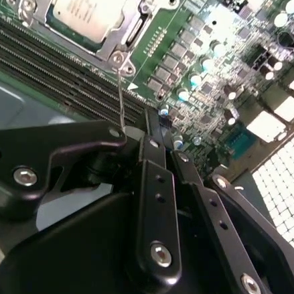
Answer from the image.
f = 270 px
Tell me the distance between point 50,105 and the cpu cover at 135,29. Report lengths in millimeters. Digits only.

94

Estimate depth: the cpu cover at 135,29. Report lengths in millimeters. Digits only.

180

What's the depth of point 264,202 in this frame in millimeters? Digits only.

182

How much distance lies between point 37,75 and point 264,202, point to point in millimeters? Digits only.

191

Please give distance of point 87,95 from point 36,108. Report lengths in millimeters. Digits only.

43

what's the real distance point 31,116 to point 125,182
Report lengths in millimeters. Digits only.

131

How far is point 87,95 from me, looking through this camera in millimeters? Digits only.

211

